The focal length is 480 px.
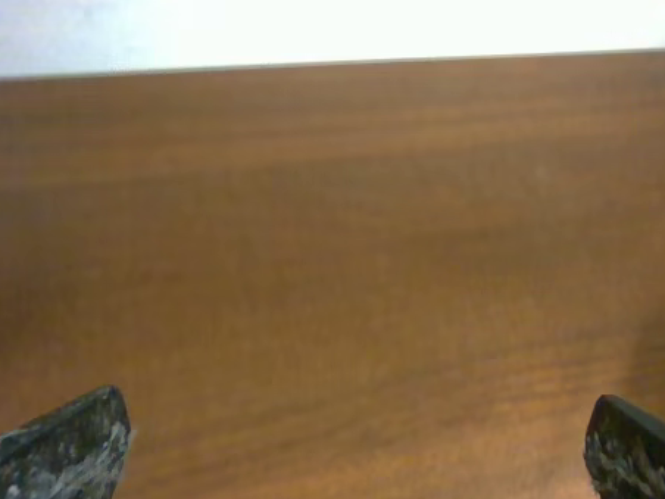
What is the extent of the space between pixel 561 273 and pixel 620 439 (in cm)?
38.2

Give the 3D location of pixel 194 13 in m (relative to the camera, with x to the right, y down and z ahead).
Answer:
(-0.138, -0.239, 0.492)

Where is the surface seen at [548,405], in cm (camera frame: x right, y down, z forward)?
(16.9, 12.2, 36.0)

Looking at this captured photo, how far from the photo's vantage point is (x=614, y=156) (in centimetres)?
52.0

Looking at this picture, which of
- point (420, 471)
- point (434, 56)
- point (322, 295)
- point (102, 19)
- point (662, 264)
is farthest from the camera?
point (434, 56)

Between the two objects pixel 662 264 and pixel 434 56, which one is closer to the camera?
pixel 662 264

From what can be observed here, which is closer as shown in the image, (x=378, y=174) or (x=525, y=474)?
(x=525, y=474)

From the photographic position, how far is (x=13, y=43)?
19.14 inches

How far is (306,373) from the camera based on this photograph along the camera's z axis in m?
0.363

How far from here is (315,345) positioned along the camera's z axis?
376mm

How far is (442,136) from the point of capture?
0.513 meters

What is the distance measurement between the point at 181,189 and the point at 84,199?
8.2 cm

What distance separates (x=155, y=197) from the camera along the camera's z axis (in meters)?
0.443

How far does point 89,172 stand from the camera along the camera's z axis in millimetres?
453

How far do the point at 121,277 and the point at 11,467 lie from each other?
35.4 centimetres

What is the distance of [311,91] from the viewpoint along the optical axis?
0.534 meters

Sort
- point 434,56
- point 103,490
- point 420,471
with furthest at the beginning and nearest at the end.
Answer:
point 434,56, point 420,471, point 103,490

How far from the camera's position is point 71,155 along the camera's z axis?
46.3 centimetres

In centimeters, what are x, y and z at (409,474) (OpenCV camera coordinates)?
(5.4, 15.7, 32.8)

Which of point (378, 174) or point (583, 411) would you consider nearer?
point (583, 411)

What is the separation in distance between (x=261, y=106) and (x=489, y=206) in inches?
10.29

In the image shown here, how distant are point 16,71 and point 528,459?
0.600 meters

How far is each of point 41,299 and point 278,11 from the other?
1.168ft
